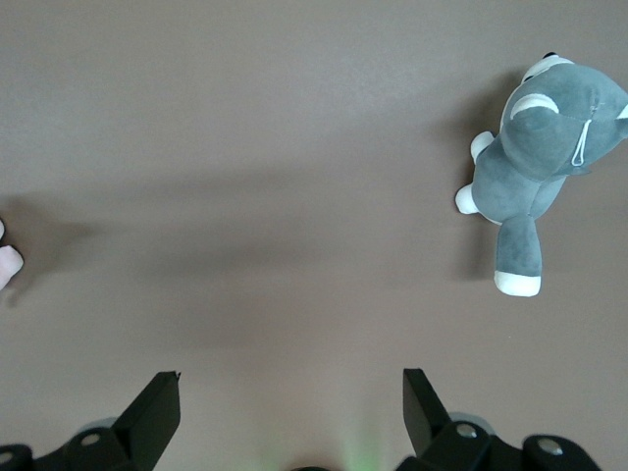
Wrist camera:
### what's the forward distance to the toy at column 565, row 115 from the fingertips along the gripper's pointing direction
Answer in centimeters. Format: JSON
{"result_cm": 21.2}

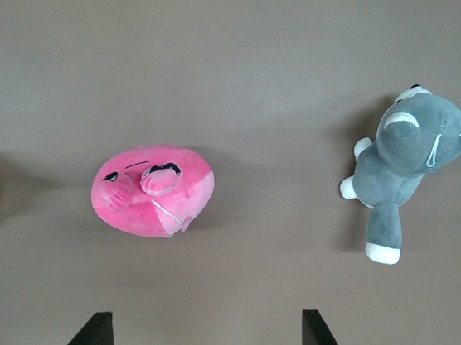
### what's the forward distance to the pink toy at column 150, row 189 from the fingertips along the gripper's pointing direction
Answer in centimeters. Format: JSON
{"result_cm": 23.6}

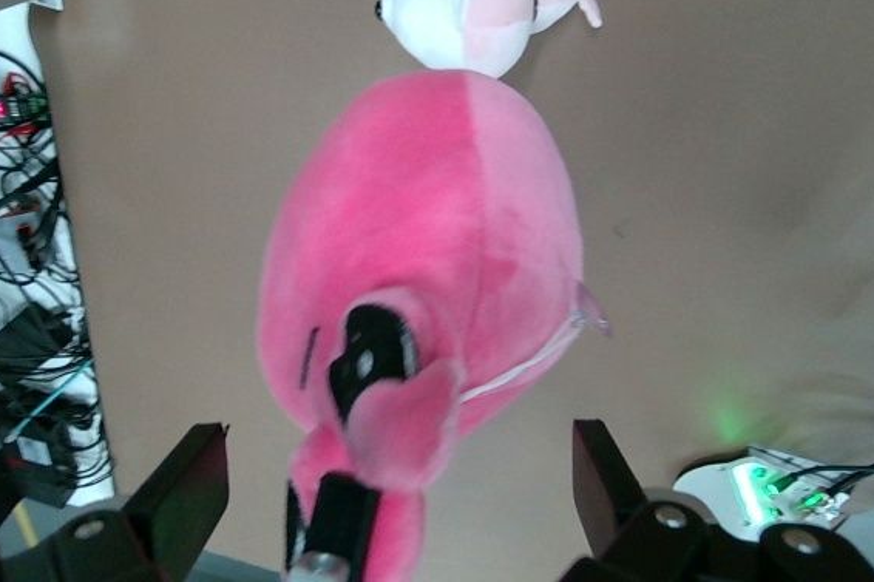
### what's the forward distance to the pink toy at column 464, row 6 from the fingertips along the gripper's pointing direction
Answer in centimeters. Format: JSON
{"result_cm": 26.9}

